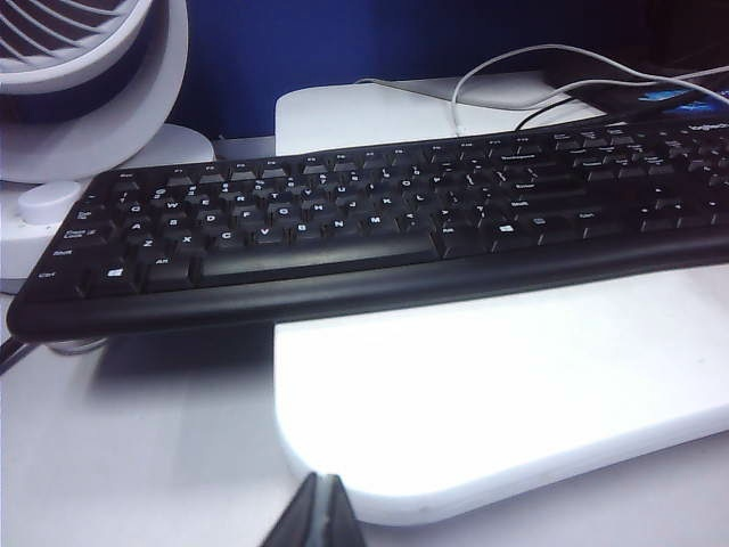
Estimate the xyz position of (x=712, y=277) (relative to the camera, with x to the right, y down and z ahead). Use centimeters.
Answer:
(15.9, 0.1, 24.5)

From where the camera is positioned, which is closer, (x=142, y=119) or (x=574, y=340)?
(x=574, y=340)

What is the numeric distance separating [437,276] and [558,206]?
8.2cm

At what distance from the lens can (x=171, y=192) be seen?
305 mm

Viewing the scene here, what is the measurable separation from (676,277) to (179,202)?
262 millimetres

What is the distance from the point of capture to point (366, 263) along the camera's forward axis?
0.243 metres

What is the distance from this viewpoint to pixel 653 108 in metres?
0.402

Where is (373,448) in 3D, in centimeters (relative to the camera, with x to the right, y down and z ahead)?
(0.0, 6.1, 18.1)

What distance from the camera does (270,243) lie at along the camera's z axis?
255 millimetres

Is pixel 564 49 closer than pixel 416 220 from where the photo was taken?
No

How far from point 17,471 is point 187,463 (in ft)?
0.256

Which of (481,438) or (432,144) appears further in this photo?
(432,144)

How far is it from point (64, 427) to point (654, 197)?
1.052 feet

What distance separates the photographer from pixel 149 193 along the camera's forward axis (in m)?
0.307

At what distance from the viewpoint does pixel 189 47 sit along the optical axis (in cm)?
51.9

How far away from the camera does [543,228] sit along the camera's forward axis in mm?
255

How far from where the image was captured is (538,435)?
183 mm

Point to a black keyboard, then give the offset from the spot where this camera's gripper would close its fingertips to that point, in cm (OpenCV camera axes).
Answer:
[342,218], offset (-0.7, -6.8, 17.5)
